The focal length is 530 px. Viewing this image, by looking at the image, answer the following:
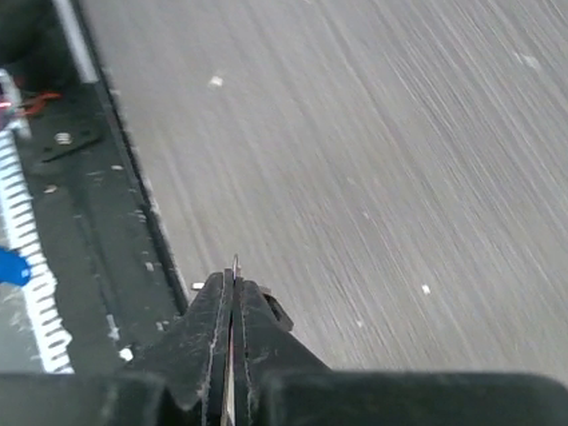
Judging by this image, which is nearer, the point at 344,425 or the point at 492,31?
the point at 344,425

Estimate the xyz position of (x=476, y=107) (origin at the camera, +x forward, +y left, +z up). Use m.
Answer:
(0.493, -0.175, 0.096)

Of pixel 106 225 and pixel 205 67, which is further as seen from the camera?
pixel 205 67

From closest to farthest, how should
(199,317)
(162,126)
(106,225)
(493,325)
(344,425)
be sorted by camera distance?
1. (344,425)
2. (199,317)
3. (493,325)
4. (106,225)
5. (162,126)

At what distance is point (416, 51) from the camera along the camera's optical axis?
0.52 m

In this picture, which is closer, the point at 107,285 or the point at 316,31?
the point at 107,285

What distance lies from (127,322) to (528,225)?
353mm

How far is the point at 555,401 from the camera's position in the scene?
0.115 feet

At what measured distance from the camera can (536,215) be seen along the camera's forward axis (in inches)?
18.07

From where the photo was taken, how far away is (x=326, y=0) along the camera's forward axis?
54.0 cm

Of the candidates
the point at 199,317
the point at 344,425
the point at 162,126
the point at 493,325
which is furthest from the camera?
the point at 162,126

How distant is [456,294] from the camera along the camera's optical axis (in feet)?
1.45

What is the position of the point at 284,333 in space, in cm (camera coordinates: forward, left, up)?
(9.7, 0.0, -2.2)

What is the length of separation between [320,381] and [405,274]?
42.8 centimetres

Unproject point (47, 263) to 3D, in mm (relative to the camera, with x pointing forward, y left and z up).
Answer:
(465, 218, -47)

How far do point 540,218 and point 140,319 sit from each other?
35.2 centimetres

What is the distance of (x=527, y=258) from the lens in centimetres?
44.8

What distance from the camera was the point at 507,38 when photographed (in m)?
0.51

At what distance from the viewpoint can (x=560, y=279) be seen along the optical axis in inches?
17.38

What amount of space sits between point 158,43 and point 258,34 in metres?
0.10

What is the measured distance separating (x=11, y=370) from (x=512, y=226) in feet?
1.48

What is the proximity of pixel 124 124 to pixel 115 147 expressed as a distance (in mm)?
26

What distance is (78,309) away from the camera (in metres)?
0.45
